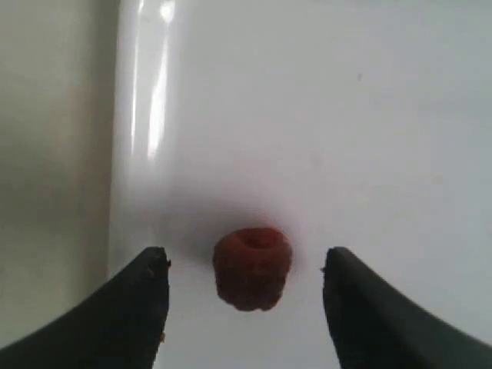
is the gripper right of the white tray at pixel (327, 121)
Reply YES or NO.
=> NO
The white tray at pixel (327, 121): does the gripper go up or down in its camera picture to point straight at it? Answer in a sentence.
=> Move up in the image.
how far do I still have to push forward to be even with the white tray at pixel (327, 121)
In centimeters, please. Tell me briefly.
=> 2.2 cm forward.
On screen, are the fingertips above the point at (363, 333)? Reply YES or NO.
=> YES.
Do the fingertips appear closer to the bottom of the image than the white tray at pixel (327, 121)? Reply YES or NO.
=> YES.
